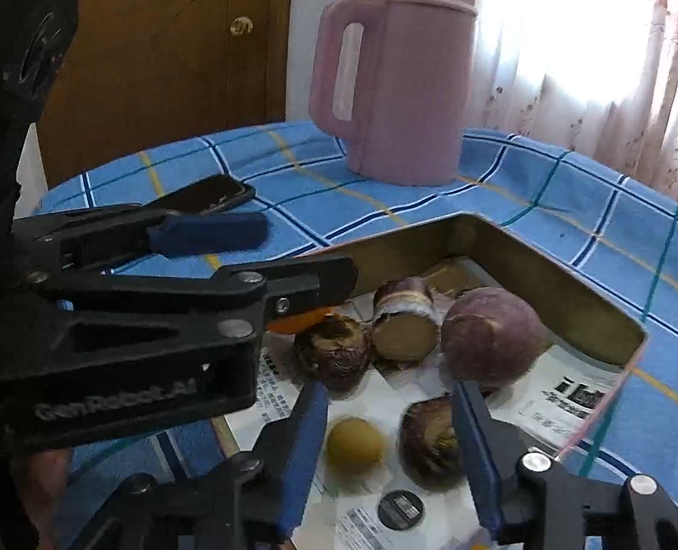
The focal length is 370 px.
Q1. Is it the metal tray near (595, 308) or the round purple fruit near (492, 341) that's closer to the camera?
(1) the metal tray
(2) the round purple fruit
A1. 2

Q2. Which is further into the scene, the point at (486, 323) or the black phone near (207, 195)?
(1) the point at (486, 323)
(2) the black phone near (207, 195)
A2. 2

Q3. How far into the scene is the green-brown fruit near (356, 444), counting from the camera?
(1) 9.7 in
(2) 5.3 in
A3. 2

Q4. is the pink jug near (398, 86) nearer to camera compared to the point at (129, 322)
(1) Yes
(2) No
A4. 2

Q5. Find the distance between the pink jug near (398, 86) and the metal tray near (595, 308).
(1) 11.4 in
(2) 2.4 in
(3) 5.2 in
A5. 1

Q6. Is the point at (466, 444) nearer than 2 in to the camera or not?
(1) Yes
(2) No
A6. 2

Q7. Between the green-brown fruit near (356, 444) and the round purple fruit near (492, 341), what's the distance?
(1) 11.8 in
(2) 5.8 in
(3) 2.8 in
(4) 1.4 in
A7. 3

